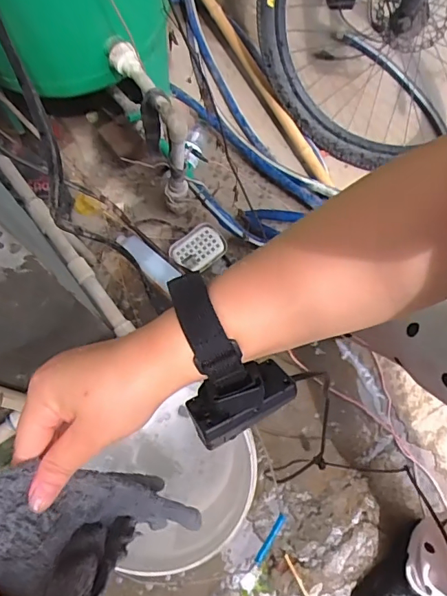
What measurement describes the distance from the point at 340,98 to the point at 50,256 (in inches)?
34.40

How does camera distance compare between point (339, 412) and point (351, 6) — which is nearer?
point (339, 412)

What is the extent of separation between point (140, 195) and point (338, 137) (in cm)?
51.8

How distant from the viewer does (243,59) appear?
1308 millimetres

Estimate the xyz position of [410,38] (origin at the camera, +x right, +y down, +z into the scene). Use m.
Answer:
(0.396, -0.549, 1.016)

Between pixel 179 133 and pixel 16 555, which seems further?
pixel 179 133

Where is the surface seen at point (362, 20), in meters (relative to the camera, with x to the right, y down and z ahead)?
(0.392, -0.785, 1.355)

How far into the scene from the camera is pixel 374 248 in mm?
258

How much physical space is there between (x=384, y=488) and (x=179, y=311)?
3.113ft

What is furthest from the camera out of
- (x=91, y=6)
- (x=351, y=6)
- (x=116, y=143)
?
(x=351, y=6)

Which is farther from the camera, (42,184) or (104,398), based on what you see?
(42,184)

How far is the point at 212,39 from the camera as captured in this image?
4.322 feet

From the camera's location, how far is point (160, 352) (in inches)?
10.99

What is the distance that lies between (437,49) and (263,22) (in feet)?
1.295

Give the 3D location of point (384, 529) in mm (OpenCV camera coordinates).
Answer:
(348, 500, 1035)

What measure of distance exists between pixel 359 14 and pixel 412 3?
1.487ft

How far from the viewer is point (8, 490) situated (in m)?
0.273

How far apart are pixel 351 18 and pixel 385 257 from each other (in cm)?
139.5

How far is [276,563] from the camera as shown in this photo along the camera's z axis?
101.1 centimetres

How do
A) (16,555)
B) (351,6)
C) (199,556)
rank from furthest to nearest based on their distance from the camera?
(351,6), (199,556), (16,555)

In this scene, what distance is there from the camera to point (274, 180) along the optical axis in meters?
1.182

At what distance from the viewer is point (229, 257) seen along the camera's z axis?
115.2cm

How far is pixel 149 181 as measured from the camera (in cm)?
120.1
